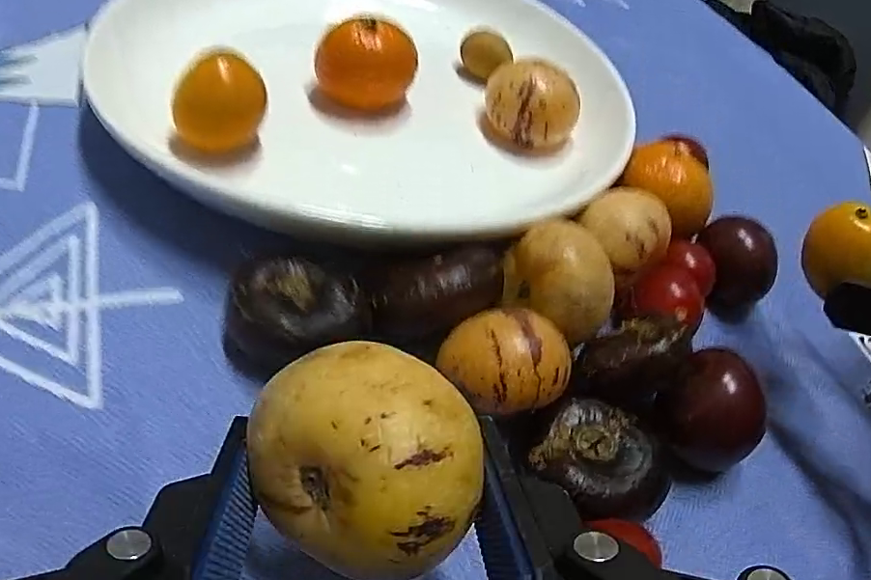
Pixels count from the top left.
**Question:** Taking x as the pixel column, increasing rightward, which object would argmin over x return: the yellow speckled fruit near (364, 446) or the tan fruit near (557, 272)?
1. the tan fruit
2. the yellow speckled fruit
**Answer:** 2

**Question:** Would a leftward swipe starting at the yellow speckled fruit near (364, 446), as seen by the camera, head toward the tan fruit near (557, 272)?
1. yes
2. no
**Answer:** 2

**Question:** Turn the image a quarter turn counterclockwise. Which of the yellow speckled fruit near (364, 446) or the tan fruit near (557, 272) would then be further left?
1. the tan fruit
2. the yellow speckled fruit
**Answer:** 1

